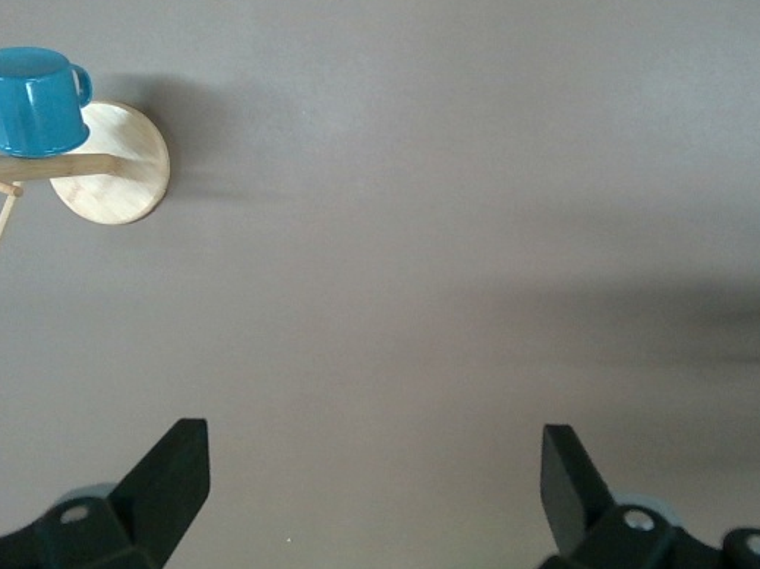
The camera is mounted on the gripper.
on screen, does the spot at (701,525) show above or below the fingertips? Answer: Below.
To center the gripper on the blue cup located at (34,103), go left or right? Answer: Left.
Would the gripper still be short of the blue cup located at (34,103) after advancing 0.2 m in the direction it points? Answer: Yes.
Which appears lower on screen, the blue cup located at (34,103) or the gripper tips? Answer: The gripper tips.
